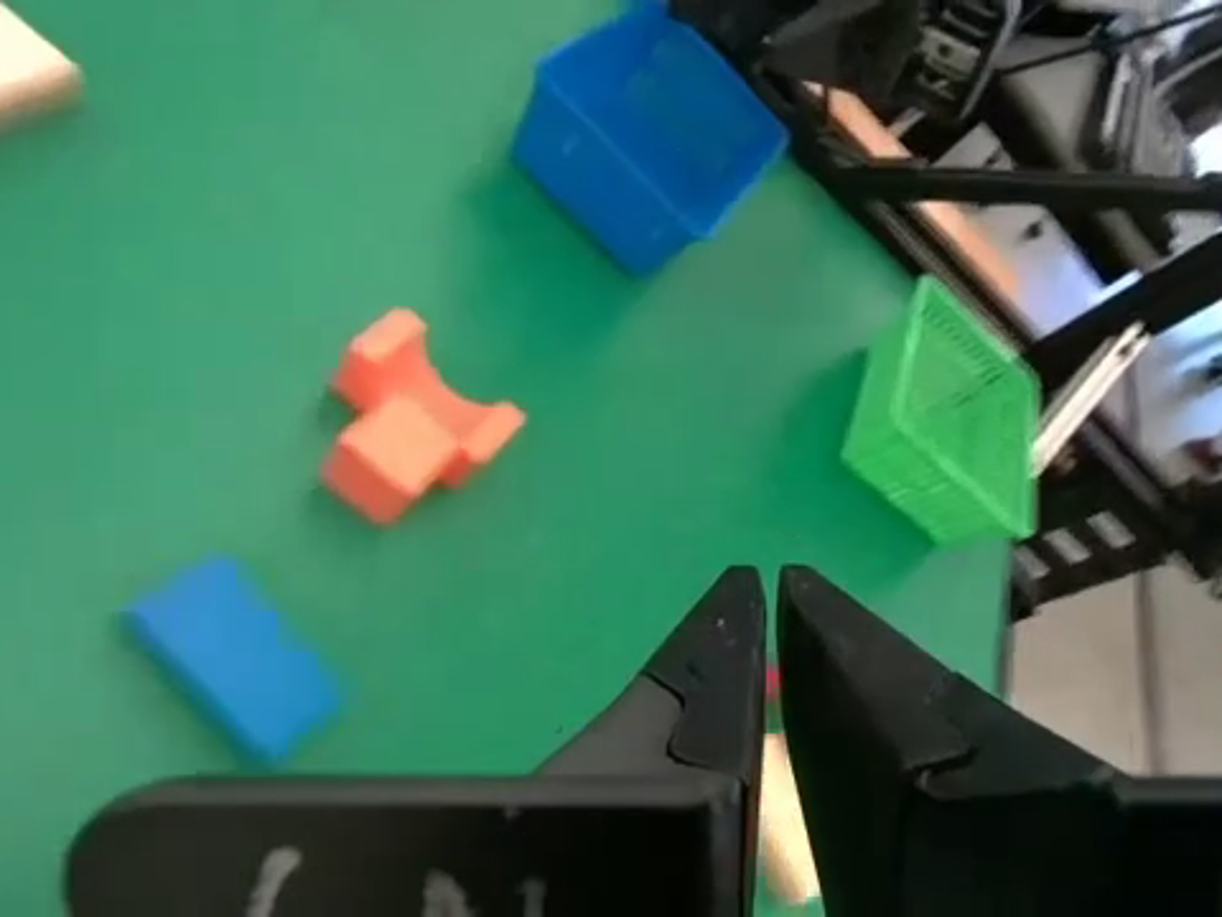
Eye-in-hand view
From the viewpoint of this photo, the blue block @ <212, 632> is 8.9 inches away.
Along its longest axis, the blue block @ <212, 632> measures 2.2 inches.
